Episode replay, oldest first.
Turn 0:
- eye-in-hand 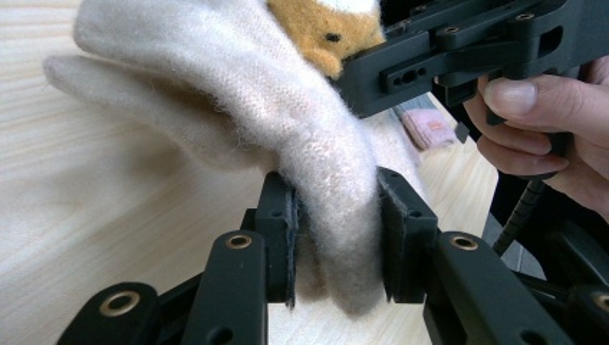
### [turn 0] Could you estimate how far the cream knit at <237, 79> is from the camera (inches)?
3.2 inches

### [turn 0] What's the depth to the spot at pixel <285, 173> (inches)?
3.5 inches

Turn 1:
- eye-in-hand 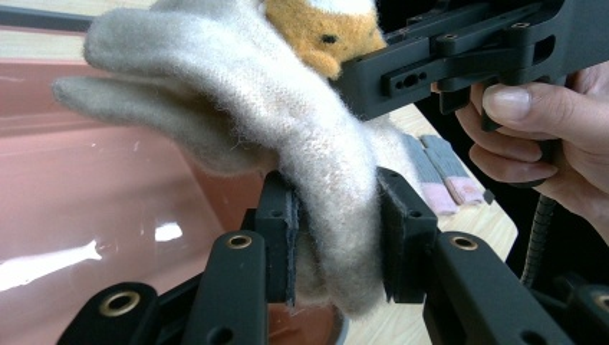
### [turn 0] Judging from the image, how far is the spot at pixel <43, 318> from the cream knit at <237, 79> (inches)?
5.4 inches

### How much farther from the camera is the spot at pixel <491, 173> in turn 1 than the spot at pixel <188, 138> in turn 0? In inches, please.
3.3 inches

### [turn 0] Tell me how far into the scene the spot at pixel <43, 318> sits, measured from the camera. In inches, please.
5.2 inches

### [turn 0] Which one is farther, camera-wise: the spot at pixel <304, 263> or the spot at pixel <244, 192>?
the spot at pixel <244, 192>

